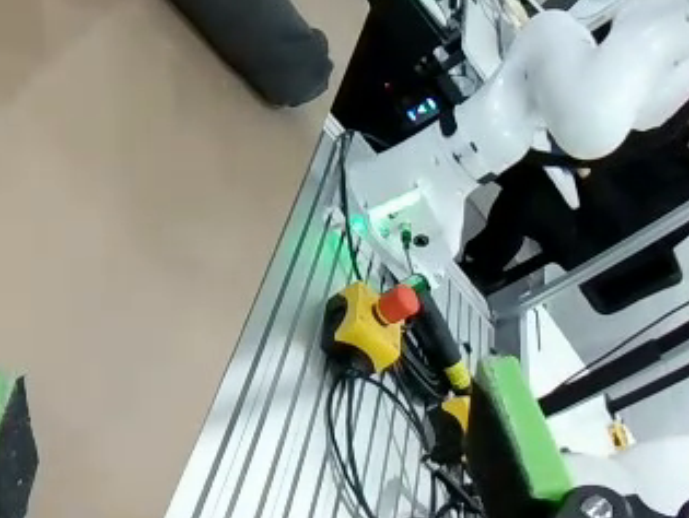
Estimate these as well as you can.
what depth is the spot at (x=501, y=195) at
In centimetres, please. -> I'd estimate 251.1 centimetres.
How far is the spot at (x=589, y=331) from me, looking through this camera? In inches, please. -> 114.6 inches.
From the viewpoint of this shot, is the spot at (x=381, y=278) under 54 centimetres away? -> No.
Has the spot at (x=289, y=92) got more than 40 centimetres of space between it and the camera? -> Yes.
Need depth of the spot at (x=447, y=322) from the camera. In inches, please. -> It's about 45.1 inches away.
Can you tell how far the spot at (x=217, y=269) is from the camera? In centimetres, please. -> Depth: 53.7 centimetres.
